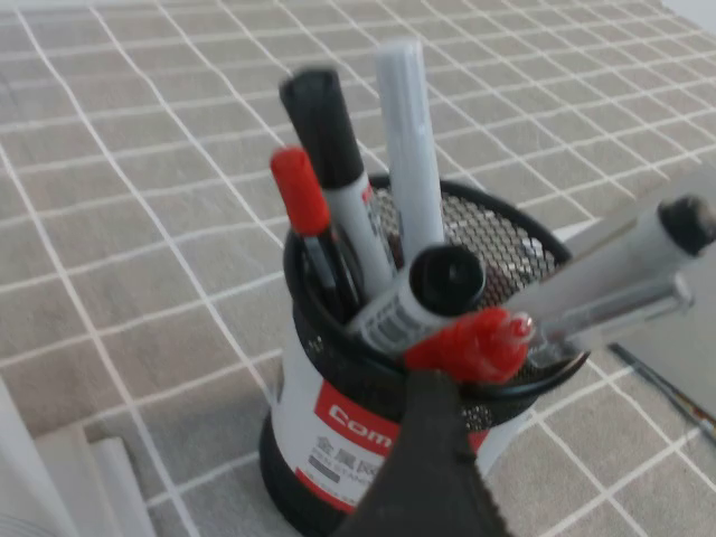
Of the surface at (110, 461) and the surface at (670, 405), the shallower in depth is the surface at (110, 461).
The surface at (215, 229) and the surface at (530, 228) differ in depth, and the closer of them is the surface at (530, 228).
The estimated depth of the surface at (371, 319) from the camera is 15.5 cm.
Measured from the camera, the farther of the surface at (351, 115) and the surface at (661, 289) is the surface at (351, 115).
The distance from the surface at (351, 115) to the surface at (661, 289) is 31.4 cm.
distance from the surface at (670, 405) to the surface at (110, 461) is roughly 23.6 cm
